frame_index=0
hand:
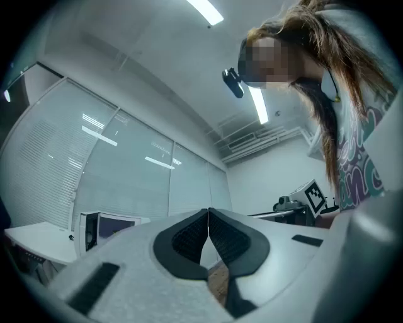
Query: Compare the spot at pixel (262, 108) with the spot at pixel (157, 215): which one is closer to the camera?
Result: Looks like the spot at pixel (157, 215).
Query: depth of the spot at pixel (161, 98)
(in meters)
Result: I'd estimate 1.81 m.
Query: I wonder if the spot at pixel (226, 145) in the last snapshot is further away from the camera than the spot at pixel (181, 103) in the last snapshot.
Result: Yep.
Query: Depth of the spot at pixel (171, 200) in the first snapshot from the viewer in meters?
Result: Approximately 1.27 m.
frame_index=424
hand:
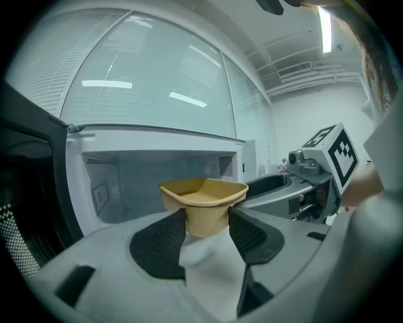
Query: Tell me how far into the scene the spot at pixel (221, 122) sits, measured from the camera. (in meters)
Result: Roughly 0.68 m from the viewpoint.
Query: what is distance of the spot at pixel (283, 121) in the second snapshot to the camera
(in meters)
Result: Approximately 2.04 m.
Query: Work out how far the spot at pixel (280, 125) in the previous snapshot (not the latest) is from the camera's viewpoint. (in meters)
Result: Approximately 2.43 m.
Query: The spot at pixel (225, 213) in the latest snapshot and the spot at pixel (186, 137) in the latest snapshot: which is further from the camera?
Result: The spot at pixel (186, 137) in the latest snapshot is more distant.
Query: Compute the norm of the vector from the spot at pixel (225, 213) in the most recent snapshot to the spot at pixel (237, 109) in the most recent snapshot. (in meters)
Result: approx 0.99 m
